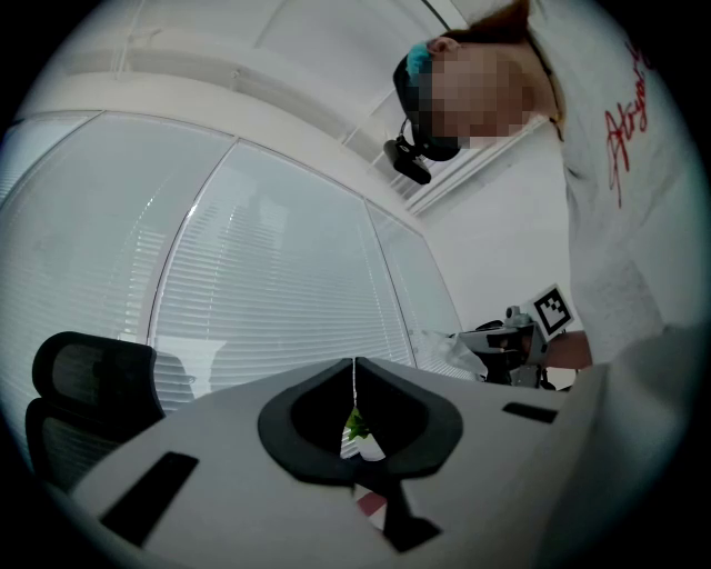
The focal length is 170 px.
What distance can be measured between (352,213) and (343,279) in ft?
1.979

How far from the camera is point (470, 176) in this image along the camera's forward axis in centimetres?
175.9

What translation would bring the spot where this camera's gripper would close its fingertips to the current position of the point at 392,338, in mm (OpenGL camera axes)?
(186, -251, -753)

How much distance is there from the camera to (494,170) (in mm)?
1647

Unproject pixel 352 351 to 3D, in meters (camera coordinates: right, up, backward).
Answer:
(-0.016, -0.294, -0.671)

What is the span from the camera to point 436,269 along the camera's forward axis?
6.097 ft

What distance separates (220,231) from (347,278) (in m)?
0.592

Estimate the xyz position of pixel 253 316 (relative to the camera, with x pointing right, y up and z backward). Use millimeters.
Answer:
(-331, -111, -485)

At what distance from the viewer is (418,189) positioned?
226.6 centimetres

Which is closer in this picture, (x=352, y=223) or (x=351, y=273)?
(x=351, y=273)

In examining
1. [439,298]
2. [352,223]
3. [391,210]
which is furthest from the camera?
[391,210]

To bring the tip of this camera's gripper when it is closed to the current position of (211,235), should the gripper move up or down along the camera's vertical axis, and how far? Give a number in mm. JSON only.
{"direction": "up", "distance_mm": 222}

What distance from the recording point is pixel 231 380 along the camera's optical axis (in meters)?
0.360

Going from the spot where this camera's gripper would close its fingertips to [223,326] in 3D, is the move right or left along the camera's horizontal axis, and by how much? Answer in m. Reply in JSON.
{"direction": "left", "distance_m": 0.400}

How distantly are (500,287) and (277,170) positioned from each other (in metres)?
2.286

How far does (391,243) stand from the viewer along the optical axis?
136.1 centimetres

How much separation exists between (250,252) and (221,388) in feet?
1.510

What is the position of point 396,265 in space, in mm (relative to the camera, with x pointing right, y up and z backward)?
(300, 128, -1247)

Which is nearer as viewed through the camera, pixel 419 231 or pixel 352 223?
pixel 352 223

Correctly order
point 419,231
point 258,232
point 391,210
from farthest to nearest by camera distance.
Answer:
1. point 419,231
2. point 391,210
3. point 258,232

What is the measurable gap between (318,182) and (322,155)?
1.814 ft

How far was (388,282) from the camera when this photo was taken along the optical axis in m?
1.072

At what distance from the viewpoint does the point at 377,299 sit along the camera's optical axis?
92.5 cm

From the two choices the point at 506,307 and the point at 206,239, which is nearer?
the point at 206,239

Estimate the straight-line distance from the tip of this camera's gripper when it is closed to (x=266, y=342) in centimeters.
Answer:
48.9

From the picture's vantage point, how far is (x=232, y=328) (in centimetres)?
42.6

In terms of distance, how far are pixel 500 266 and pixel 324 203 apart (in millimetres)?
1924
